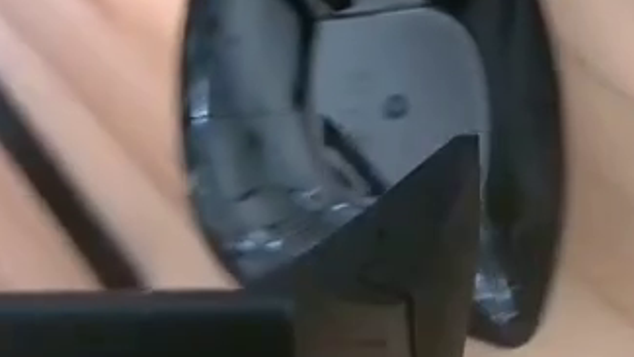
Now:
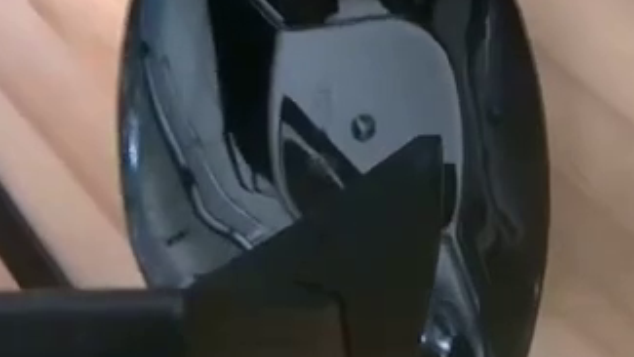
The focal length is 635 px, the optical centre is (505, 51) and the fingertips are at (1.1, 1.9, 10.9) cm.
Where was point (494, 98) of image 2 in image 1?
[519, 84]
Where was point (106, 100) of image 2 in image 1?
[160, 84]
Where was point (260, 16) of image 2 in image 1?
[306, 5]
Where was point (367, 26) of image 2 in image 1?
[402, 16]
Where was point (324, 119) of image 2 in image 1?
[359, 100]
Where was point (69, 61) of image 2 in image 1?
[122, 49]
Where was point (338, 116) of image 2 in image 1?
[372, 96]
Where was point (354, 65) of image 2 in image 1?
[388, 51]
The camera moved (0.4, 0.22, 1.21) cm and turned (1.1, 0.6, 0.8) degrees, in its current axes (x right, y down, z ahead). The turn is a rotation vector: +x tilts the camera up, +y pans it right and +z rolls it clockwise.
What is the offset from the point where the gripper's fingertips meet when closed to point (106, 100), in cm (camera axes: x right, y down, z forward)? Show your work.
Match in image 1: (160, 84)
Lens distortion: small
Without the rotation = (160, 84) rotated by (-1.1, -0.6, -0.8) degrees = (151, 101)
Parallax in x = 151 − 106 = 45 px
Pixels from centre = 151 − 505 = -354 px
Depth = (focal length × move right − pixels from centre × move ahead) / parallax = (635 × 0.4 − (-354) × 1.21) / 45 = (254 − (-428.34)) / 45 = 682.34 / 45 = 15.2 cm
Right of the camera ≈ -9.7 cm
Down from the camera ≈ 1.2 cm
Offset = (right, down, depth) − fingertips = (-9.7, 1.2, 15.2) − (1.1, 1.9, 10.9) = (-10.8, -0.7, 4.3) cm
Between the fingers? no
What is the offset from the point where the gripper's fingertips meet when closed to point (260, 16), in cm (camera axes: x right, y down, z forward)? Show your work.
Match in image 1: (306, 5)
Lens distortion: small
Without the rotation = (306, 5) rotated by (-1.1, -0.6, -0.8) degrees = (298, 20)
Parallax in x = 298 − 260 = 38 px
Pixels from centre = 298 − 505 = -207 px
Depth = (focal length × move right − pixels from centre × move ahead) / parallax = (635 × 0.4 − (-207) × 1.21) / 38 = (254 − (-250.47)) / 38 = 504.47 / 38 = 13.3 cm
Right of the camera = (x − centre x) × depth / focal length = (260 − 505) × 13.3 / 635 = -5.1 cm
Down from the camera = (y − centre y) × depth / focal length = (16 − 51) × 13.3 / 635 = -0.7 cm
Offset = (right, down, depth) − fingertips = (-5.1, -0.7, 13.3) − (1.1, 1.9, 10.9) = (-6.2, -2.6, 2.4) cm
Between the fingers? no
